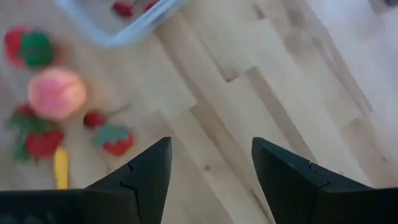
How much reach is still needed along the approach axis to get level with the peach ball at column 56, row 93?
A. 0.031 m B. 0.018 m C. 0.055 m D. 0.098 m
D
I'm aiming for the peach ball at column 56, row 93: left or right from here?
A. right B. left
B
